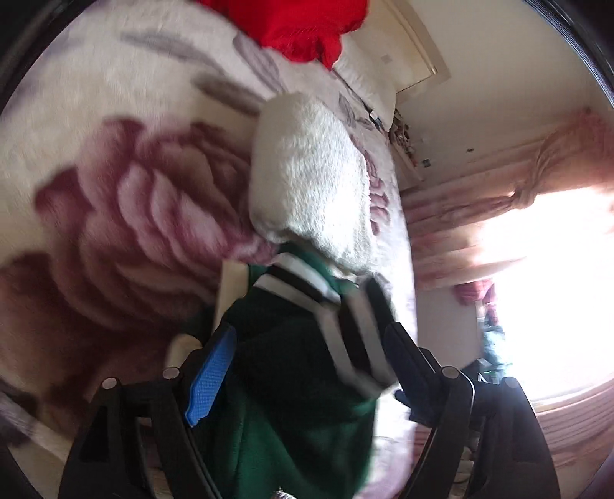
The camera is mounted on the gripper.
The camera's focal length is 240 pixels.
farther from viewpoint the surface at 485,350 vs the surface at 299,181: The surface at 485,350
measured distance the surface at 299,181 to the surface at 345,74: 86 centimeters
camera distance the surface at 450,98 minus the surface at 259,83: 68 centimeters
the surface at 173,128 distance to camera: 23 centimeters
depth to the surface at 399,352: 9 centimeters
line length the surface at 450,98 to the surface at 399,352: 172 centimeters
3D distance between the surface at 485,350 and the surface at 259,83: 167 centimeters
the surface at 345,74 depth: 77 centimeters
